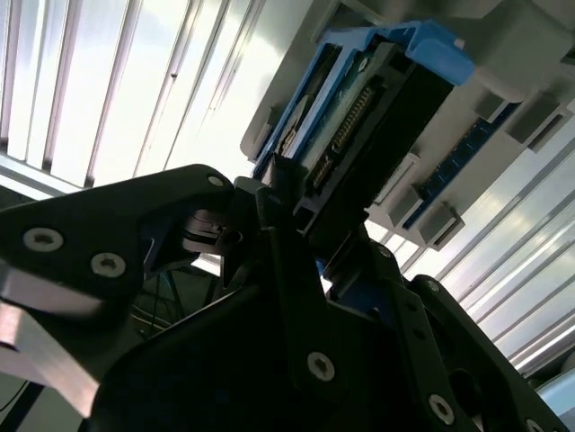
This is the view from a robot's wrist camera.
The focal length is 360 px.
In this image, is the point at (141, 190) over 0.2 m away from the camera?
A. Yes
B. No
B
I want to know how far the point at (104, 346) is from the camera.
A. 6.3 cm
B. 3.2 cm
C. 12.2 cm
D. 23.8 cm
A
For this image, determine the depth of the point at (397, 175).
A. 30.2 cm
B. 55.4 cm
A
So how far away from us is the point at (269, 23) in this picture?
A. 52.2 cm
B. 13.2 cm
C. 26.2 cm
C
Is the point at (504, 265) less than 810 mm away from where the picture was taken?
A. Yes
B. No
A
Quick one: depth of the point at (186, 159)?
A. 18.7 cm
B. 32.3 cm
B
